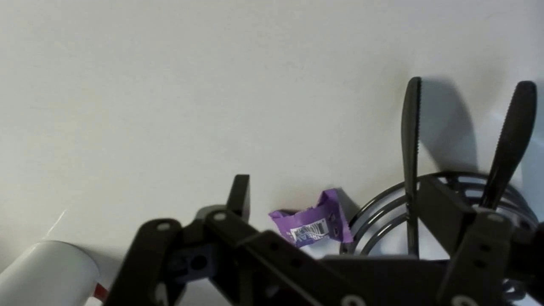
nearer item, pixel (86, 92) vs pixel (357, 186):
Pixel (86, 92)
depth reading for pixel (524, 174):
25 centimeters
camera-to-pixel (112, 29) distance:
21 centimeters
closest to lens, pixel (395, 285) or pixel (115, 195):
Pixel (395, 285)
